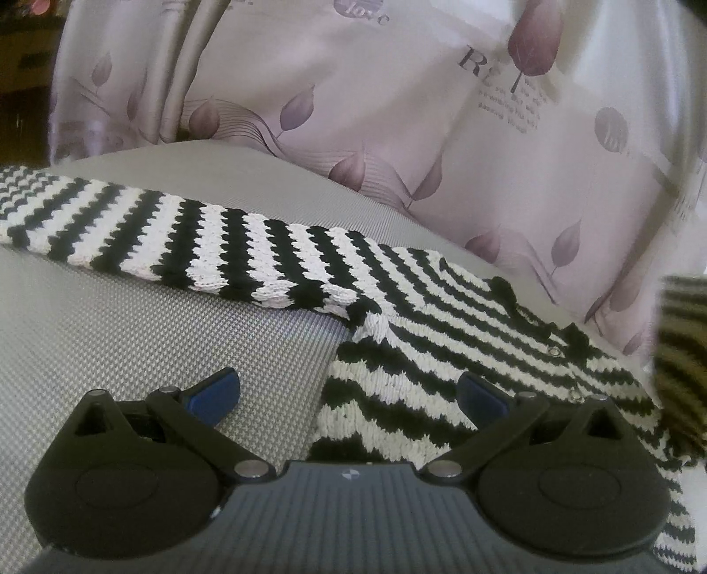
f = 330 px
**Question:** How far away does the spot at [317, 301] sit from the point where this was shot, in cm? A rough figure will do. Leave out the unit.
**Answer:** 21

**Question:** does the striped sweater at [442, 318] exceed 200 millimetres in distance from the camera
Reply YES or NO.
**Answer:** YES

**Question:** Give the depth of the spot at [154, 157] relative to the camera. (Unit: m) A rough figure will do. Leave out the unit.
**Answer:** 0.34

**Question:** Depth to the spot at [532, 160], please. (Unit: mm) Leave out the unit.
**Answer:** 423

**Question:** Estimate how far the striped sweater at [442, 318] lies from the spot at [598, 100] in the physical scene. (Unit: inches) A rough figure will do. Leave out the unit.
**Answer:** 18

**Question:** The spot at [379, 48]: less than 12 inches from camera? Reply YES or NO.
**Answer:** NO

